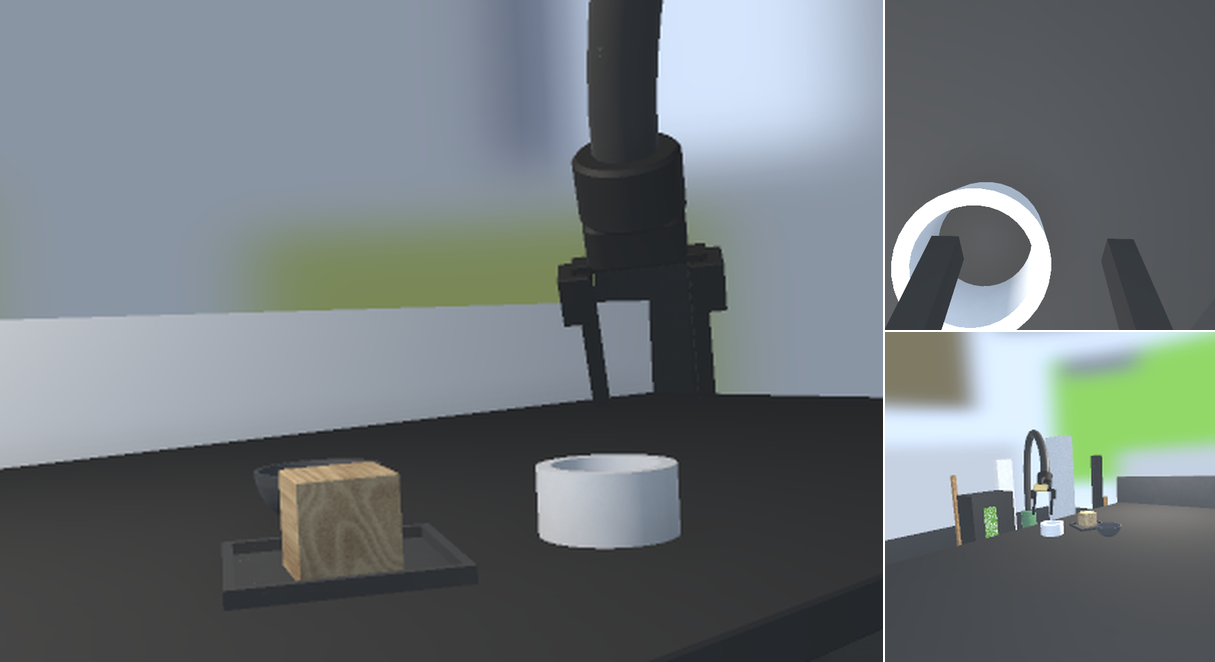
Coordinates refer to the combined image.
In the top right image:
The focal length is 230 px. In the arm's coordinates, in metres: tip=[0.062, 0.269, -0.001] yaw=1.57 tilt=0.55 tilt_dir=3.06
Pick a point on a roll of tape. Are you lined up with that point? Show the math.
Roll of tape: at (967, 298)
Spot straight below the gripper: (1030, 222)
Gap right in the image ≈ -0.044 m
Gap up in the image ≈ -0.064 m
Image right, in the arm's axes = (cos(yaw), sin(yaw)) = (cos(1.57), sin(1.57)) = (0.001, 1.000)
Image up, in the arm's axes = (-sin(yaw), cos(yaw)) = (-1.000, 0.001)
Move = gap right × image right + gap up × image up = -0.044 × (0.001, 1.000) + (-0.064) × (-1.000, 0.001) = (0.064, -0.044) m
Target = tip + move = (0.062, 0.269) + (0.064, -0.044) = (0.126, 0.225) m
Length of the move = √(0.064² + (-0.044)²) = 0.078 m
Lined up (within 0.02 m)? 0.078 ≥ 0.02, so no
